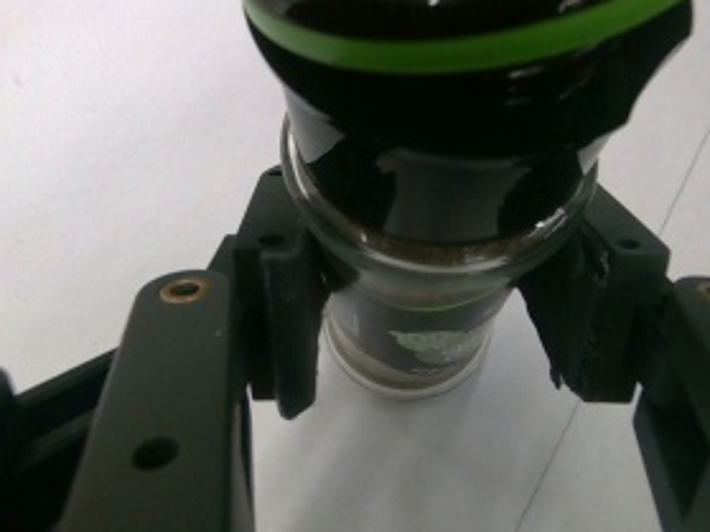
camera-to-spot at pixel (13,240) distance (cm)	16
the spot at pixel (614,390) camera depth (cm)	6
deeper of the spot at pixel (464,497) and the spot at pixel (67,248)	spot at pixel (67,248)
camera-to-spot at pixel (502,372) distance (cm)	14
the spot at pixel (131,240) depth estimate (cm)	15
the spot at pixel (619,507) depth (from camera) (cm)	12
